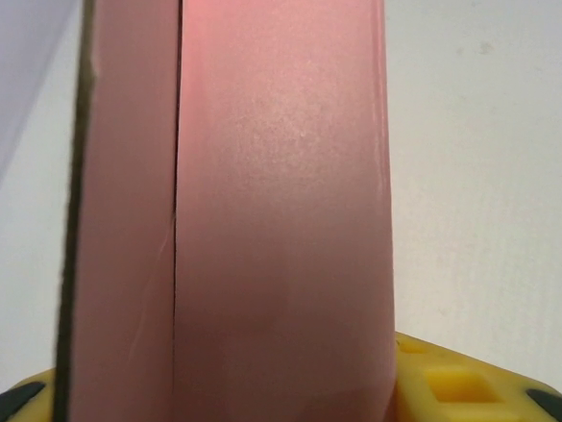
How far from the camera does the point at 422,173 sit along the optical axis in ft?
0.691

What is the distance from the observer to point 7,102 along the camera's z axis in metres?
0.443

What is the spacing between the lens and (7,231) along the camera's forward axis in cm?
40.2

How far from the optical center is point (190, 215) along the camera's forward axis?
6.5 cm

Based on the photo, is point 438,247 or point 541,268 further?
point 438,247

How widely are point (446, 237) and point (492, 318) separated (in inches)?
1.71

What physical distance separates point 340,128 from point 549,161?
168mm

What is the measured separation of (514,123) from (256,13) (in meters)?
0.179

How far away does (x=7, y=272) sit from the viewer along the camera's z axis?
0.382 meters

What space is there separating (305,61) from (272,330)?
0.047m

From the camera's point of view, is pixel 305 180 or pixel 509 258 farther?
pixel 509 258

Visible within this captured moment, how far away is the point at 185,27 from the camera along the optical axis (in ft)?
0.219

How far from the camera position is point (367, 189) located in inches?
2.53

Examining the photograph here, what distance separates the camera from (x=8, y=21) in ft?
1.403

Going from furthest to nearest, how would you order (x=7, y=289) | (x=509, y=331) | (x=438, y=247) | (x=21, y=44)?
(x=21, y=44) → (x=7, y=289) → (x=438, y=247) → (x=509, y=331)

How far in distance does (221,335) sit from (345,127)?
41 mm

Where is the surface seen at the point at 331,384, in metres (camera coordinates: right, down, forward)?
(0.008, 0.029, 0.062)

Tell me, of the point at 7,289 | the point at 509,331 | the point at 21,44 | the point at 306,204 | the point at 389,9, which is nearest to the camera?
the point at 306,204

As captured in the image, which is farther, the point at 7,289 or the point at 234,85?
the point at 7,289

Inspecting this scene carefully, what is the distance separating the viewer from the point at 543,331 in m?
0.167

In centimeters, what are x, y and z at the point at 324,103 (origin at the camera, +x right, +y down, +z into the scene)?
(0.8, -1.9, 6.6)

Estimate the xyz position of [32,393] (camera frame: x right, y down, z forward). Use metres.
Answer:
(-0.041, 0.030, 0.062)
